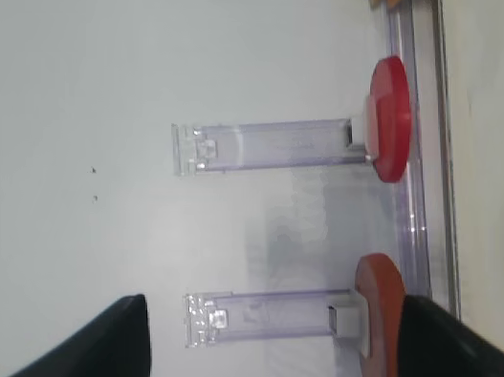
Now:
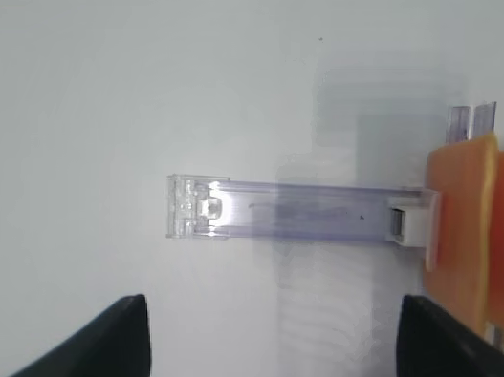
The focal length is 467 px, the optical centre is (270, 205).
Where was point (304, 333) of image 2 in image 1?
[285, 66]
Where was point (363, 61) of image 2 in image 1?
out of view
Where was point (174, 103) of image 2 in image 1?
out of view
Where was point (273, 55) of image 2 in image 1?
out of view
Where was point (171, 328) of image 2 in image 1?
[175, 74]
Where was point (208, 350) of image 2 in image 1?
[207, 90]
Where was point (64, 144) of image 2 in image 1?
out of view
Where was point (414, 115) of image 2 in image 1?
out of view
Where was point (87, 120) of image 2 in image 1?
out of view
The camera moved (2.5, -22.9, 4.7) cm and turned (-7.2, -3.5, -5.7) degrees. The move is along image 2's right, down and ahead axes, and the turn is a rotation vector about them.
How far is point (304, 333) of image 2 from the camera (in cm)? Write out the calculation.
In image 1: (285, 66)
Lens distortion: small
Without the rotation = (285, 66) rotated by (7.2, 3.5, 5.7) degrees = (333, 2)
Shift in y = 2 - 333 = -331 px
Pixels from centre = 2 - 205 = -203 px
Depth = (focal length * move down - pixels from centre * move ahead) / shift = (467 * (-22.9) - (-203) * 4.7) / (-331) = (-10694.3 - (-954.1)) / (-331) = -9740.2 / (-331) = 29.4 cm
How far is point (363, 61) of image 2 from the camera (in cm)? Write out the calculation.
In image 1: out of view, so can't triangulate
Estimated depth ≈ 27.7 cm
